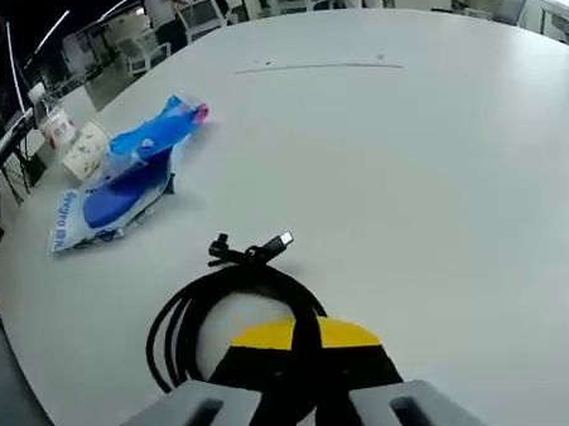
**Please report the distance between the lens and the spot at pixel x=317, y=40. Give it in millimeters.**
472 mm

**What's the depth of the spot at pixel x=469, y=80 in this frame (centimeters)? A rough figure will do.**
27 cm

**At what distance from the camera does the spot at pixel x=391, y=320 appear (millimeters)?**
132 mm

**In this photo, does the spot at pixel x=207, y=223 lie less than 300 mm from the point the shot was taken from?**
yep

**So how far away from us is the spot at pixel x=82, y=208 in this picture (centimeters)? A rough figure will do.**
27 cm

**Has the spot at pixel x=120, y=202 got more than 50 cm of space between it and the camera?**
nope

